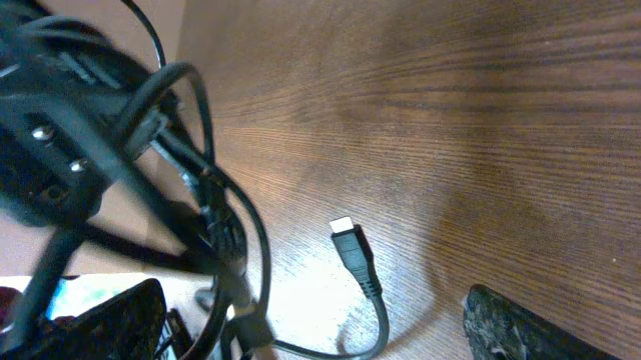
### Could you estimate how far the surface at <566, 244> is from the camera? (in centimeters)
~12.8 cm

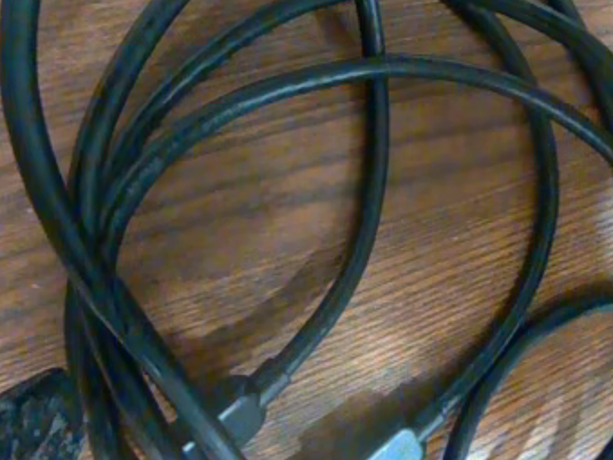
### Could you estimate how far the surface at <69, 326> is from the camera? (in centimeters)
~12.6 cm

